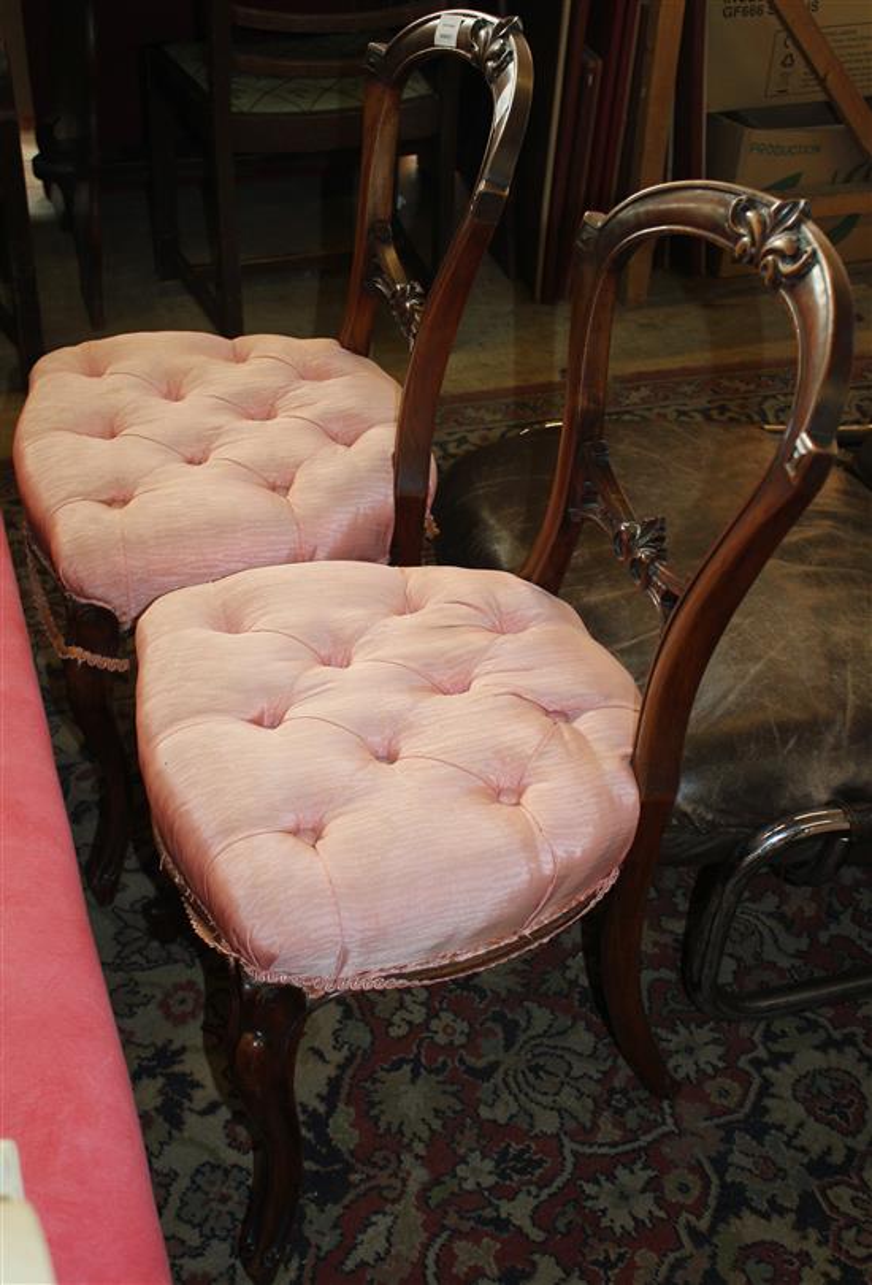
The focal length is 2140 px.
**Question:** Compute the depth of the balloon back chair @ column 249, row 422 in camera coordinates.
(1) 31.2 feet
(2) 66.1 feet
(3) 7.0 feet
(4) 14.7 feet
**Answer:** 3

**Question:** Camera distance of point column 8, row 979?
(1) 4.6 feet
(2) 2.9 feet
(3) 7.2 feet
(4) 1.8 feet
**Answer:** 1

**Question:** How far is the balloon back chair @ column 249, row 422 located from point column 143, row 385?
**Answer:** 0.4 feet

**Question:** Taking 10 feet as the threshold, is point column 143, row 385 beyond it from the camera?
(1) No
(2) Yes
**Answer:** 1

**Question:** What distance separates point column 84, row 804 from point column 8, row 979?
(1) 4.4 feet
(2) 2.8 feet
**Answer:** 2

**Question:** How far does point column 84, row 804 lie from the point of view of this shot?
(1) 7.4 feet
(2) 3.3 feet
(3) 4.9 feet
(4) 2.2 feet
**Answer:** 1

